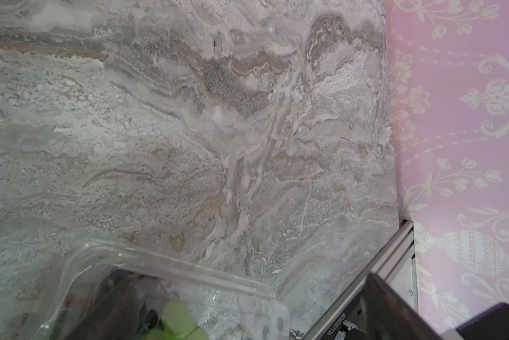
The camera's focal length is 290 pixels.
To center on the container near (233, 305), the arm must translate left.
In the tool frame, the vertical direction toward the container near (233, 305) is down.
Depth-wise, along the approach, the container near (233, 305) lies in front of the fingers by 11.6cm.
